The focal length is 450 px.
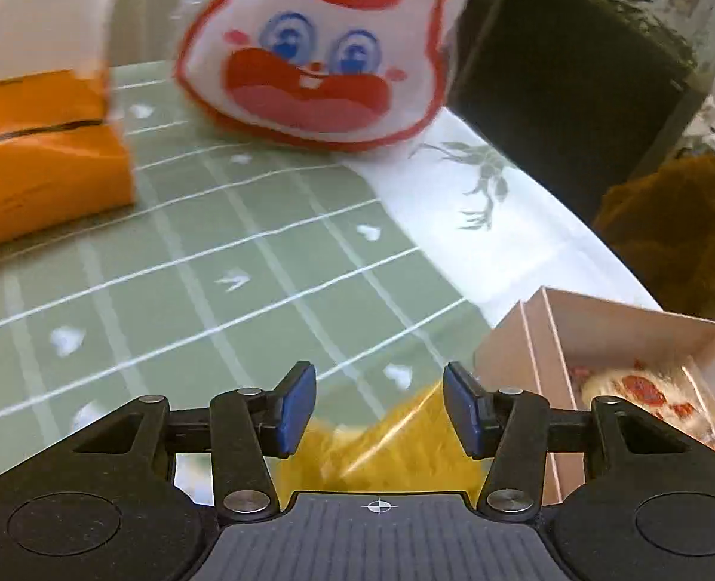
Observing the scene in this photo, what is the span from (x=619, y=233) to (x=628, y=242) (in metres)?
0.020

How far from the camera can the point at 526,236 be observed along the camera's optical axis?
1.130 feet

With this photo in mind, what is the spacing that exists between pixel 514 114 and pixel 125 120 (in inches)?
81.04

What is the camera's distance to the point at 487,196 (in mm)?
363

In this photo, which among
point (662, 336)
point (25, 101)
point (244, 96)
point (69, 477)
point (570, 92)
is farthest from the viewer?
point (570, 92)

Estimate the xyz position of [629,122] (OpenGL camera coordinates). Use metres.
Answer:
(1.128, 0.689, -1.514)

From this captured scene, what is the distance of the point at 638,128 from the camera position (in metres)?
1.489

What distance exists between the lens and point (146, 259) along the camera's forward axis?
0.234 meters

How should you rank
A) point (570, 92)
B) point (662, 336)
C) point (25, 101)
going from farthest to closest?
point (570, 92), point (662, 336), point (25, 101)

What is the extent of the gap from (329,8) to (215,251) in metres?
0.172

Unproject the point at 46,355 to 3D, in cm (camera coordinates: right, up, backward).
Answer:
(-15.5, -3.5, -18.2)

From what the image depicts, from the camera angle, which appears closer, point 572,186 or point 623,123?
point 623,123

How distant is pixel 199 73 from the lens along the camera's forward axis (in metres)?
0.271

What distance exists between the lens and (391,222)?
1.021 feet

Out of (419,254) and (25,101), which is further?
(419,254)

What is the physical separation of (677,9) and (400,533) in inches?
85.50

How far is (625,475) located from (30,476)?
0.103 m

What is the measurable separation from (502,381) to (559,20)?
2007 mm

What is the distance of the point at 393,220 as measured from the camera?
31.3cm

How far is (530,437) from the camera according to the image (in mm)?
79

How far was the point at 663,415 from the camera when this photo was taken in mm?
203

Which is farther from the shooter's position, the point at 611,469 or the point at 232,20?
the point at 232,20

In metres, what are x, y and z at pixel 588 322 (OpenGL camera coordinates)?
(0.128, -0.019, -0.226)
